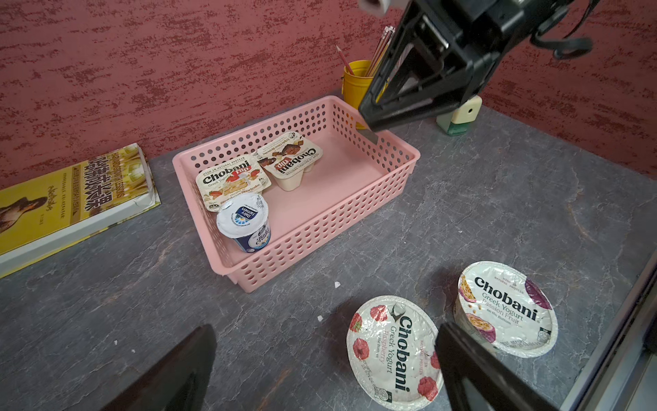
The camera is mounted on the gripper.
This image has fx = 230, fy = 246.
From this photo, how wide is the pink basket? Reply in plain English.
Looks like 344 mm.
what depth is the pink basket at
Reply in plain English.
Maybe 462 mm.
